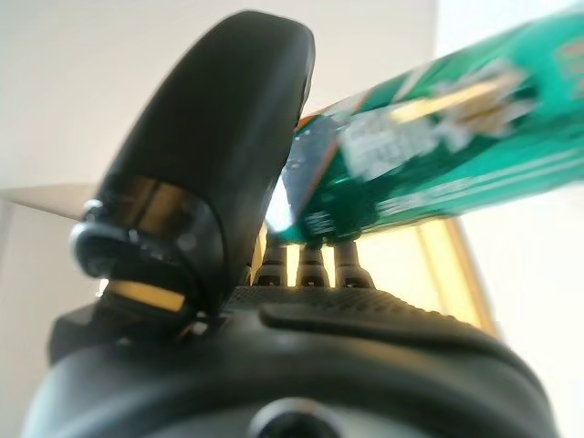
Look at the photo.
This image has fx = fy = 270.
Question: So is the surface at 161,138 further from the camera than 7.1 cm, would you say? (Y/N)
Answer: N

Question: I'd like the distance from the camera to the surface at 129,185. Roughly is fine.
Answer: 5 cm

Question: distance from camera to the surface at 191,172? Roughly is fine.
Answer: 5 cm

